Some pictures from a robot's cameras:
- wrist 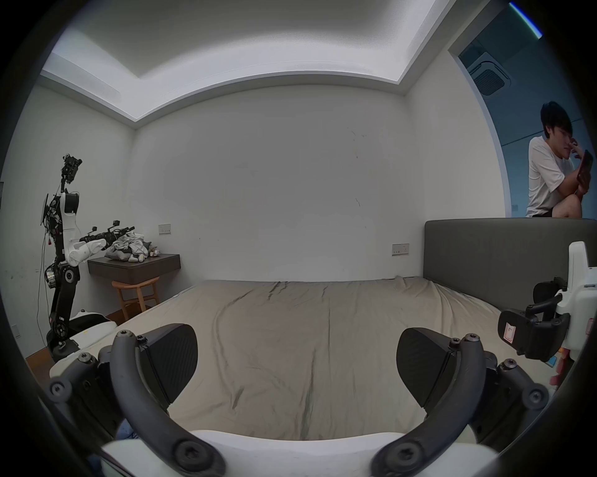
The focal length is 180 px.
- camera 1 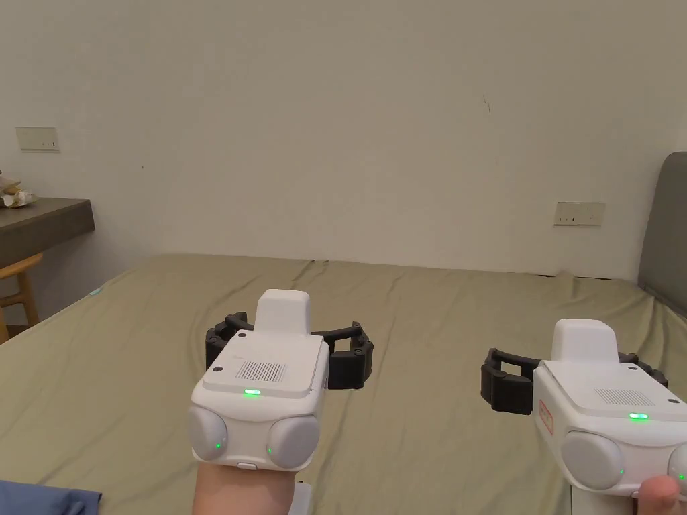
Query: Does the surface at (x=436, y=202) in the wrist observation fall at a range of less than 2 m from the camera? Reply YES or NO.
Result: YES.
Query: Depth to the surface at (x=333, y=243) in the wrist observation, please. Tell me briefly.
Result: About 1.37 m.
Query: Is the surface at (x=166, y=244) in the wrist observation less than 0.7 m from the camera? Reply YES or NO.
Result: NO.
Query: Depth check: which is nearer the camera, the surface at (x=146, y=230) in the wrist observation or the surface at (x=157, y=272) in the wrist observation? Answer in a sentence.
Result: That would be the surface at (x=157, y=272) in the wrist observation.
